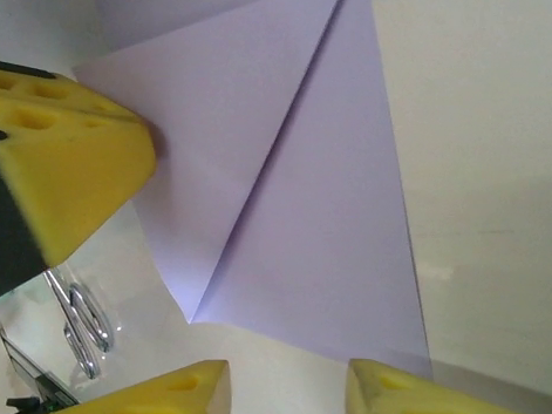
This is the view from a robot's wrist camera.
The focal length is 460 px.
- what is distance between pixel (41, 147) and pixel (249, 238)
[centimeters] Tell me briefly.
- ~6.0 cm
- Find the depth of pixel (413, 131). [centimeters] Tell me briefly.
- Estimated at 8.7 cm.
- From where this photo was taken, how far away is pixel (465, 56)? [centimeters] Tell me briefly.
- 7.6 cm from the camera.
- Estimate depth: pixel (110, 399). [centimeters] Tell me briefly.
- 7.3 cm.
